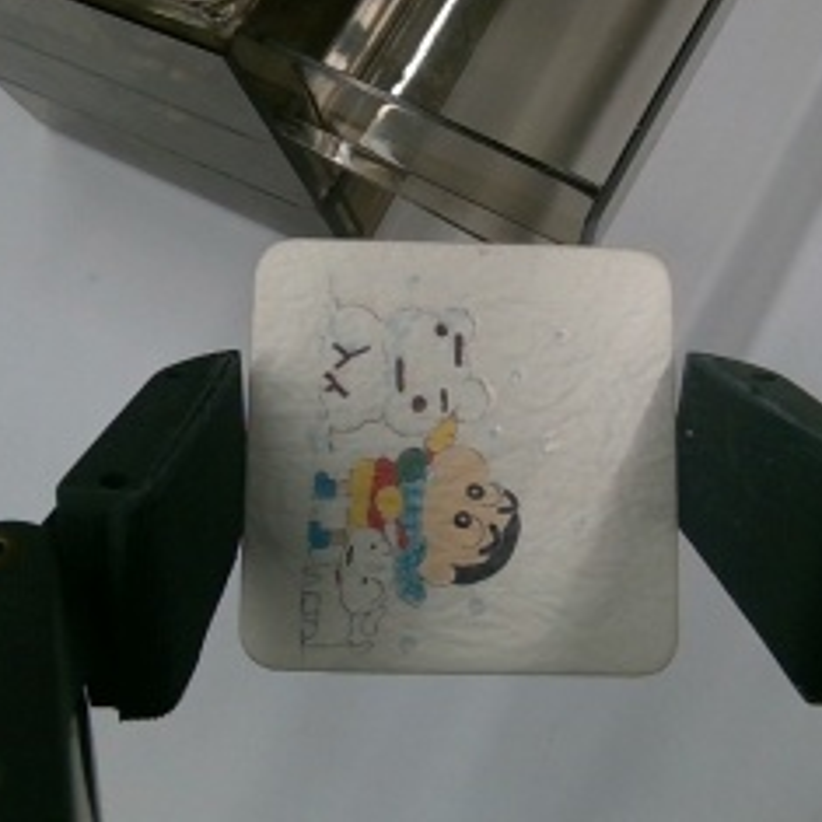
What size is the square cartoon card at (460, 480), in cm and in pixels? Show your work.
Physical size ≈ 5.6 cm
Opposite edges: (458, 668), (464, 245)
Size in the image = sqrt((464 - 458)^2 + (668 - 245)^2) = 423 px
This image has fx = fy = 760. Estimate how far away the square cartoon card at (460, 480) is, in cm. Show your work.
Depth = focal length * physical size / size in the image = 760 * 5.6 / 423 = 10.1 cm
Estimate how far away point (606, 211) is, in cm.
13.6
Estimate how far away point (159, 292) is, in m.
0.25
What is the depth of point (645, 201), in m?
0.22
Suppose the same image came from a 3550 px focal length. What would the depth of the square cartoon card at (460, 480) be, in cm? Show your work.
Depth = focal length * physical size / size in the image = 3550 * 5.6 / 423 = 47.0 cm
